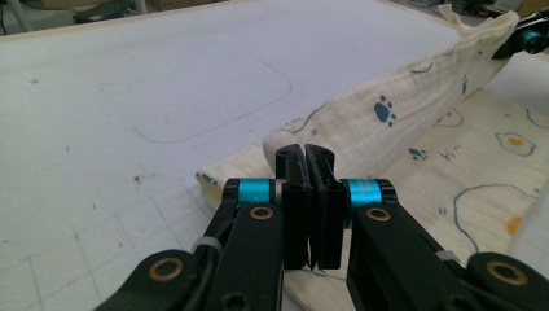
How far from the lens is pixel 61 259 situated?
135 millimetres

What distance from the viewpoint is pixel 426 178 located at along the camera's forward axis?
19.5 cm

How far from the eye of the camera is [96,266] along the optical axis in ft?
0.441

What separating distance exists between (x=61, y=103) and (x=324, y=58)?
0.252 metres

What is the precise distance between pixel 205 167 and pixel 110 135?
8.1cm

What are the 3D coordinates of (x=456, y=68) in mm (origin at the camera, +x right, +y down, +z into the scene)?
(143, -69, 219)

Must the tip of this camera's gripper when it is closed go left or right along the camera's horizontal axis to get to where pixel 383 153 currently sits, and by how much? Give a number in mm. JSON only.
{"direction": "right", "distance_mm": 63}

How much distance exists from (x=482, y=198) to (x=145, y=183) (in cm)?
21.8

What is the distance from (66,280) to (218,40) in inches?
10.81

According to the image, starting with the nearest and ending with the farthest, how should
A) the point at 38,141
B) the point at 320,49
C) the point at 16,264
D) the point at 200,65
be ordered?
1. the point at 16,264
2. the point at 38,141
3. the point at 200,65
4. the point at 320,49

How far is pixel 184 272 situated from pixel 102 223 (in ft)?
0.406

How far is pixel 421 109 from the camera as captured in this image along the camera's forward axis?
8.10 inches

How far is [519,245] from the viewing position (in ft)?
0.533

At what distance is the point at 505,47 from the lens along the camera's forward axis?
0.249 m

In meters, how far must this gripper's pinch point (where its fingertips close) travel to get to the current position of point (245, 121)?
0.119

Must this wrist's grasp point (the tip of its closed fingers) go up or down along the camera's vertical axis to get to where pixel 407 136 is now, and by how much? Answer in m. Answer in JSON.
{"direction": "up", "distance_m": 0.021}

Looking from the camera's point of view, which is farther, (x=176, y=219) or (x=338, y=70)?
(x=338, y=70)

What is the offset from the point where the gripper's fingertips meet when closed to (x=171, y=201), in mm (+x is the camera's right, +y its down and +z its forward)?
(-70, 20, 51)

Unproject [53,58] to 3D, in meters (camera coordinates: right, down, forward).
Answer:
(-0.211, -0.092, 0.266)

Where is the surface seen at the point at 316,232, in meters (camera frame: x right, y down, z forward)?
(0.012, 0.022, 0.080)

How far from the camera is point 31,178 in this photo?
0.549 ft

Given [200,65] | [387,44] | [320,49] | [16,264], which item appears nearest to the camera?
[16,264]

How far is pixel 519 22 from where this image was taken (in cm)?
24.7

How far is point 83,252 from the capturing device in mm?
139

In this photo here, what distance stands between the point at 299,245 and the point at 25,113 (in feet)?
0.786

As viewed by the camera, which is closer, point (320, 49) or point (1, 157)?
point (1, 157)

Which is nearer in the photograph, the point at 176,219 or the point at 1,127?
the point at 176,219
